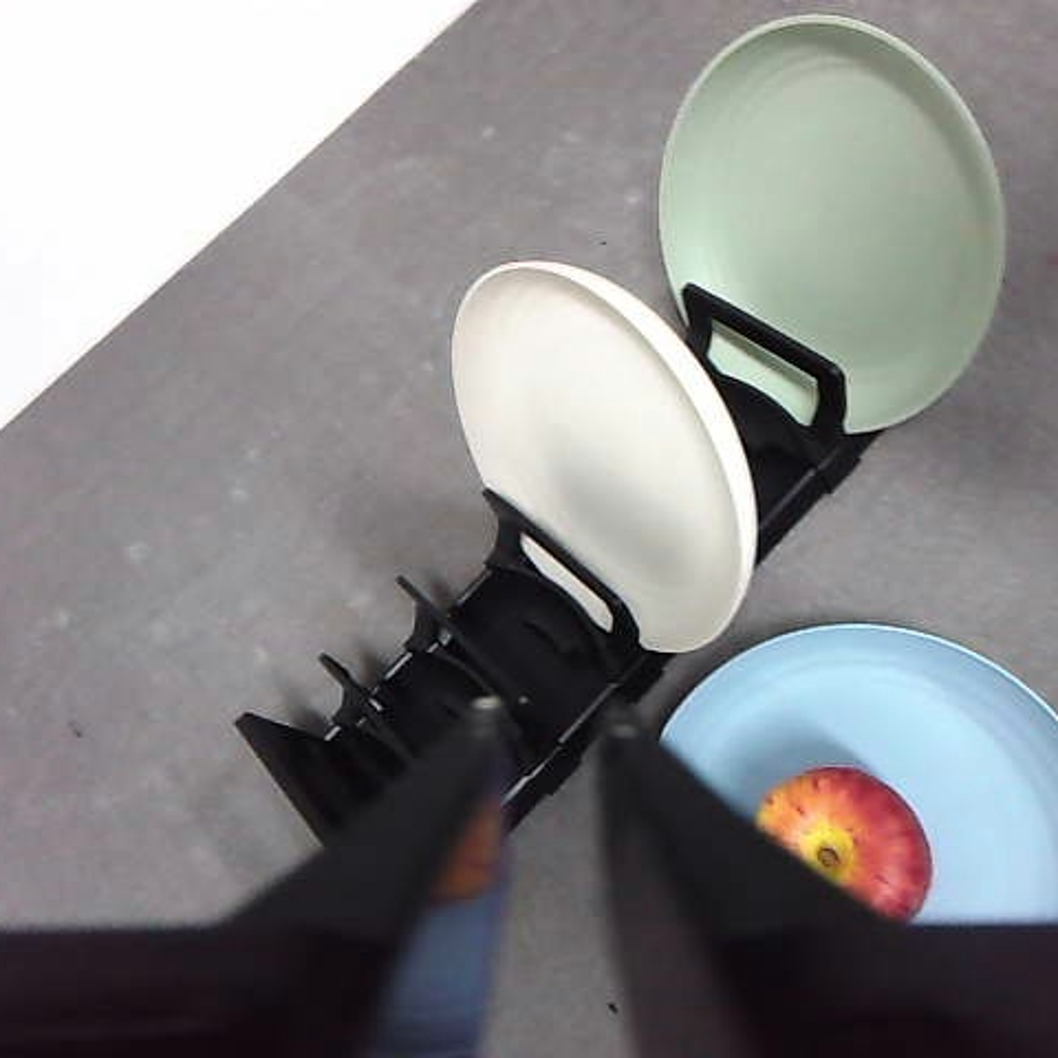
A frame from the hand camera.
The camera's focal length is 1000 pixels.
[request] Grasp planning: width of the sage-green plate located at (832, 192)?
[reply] Approx. 18.4 cm
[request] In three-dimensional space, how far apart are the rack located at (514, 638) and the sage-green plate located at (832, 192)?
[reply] Approx. 27.8 cm
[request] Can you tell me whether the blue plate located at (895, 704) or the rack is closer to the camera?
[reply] The blue plate
